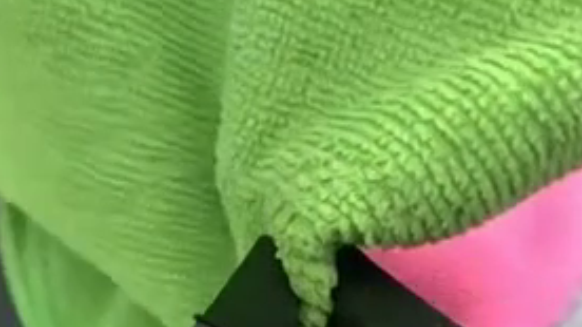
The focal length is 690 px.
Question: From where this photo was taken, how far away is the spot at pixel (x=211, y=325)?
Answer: 7.3cm

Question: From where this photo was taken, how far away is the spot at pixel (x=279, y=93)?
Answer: 10.2cm

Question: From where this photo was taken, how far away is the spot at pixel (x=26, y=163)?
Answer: 13.3cm

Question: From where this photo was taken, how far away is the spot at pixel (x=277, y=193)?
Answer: 9.3cm

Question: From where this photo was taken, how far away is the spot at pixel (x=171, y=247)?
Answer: 12.0cm

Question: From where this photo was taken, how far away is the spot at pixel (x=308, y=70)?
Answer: 10.0cm

